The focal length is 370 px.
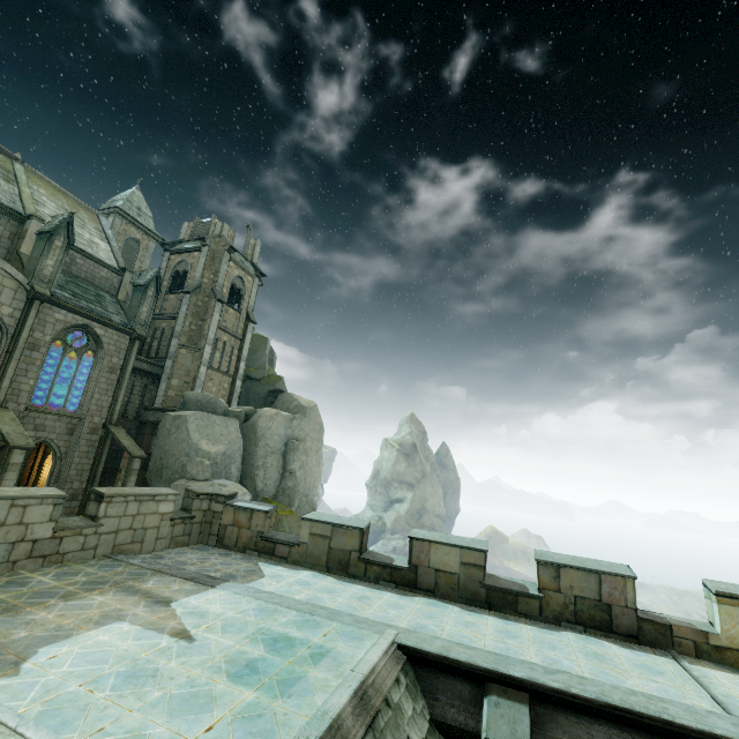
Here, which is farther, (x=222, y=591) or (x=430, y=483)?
(x=430, y=483)

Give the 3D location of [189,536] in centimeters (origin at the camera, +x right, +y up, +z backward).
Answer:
(-648, -603, -1334)

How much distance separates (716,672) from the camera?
794cm

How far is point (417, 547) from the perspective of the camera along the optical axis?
11250 mm

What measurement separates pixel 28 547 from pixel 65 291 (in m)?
18.8

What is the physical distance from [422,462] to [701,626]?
66.7 m

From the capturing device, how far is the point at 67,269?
24.0 metres

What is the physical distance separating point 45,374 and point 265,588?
28.2 m

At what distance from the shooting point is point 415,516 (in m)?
67.9

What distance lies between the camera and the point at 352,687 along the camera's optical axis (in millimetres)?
5543

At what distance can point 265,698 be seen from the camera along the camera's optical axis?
512 cm

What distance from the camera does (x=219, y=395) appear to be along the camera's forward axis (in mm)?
30406

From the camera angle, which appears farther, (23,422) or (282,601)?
(23,422)

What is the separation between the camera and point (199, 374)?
90.8 feet

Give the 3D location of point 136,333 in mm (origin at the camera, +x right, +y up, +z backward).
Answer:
(-15673, 2450, -24891)

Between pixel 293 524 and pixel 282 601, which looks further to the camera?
pixel 293 524

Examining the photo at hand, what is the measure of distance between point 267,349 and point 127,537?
27.3 metres

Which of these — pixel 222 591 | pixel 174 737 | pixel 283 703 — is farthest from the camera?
pixel 222 591

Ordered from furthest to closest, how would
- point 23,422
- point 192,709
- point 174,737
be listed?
point 23,422 > point 192,709 > point 174,737

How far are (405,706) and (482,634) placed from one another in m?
2.90

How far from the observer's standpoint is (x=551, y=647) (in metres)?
8.24

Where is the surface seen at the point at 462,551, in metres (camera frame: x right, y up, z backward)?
(2.72, -5.32, -10.81)

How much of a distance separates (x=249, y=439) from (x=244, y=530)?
48.7ft
